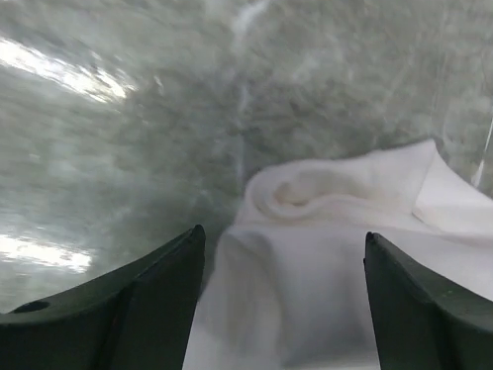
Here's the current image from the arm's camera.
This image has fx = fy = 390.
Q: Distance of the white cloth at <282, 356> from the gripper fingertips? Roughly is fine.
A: about 48 mm
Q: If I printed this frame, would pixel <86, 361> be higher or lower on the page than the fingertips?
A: lower
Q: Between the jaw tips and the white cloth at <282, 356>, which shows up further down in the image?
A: the white cloth at <282, 356>
